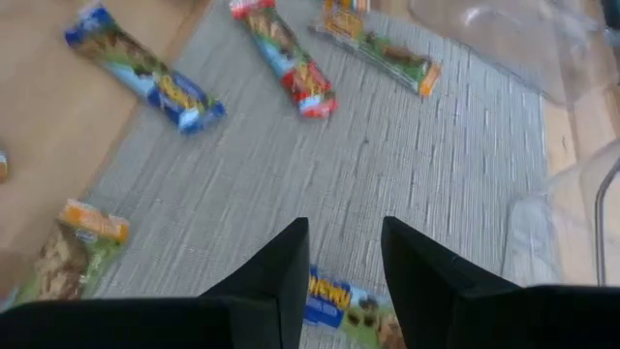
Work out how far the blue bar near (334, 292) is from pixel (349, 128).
14.0 centimetres

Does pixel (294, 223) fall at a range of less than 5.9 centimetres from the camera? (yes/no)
no

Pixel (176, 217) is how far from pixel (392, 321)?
16.1 centimetres

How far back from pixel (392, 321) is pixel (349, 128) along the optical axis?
7.0 centimetres

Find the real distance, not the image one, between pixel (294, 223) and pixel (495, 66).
37.0 centimetres

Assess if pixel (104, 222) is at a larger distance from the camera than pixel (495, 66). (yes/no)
no

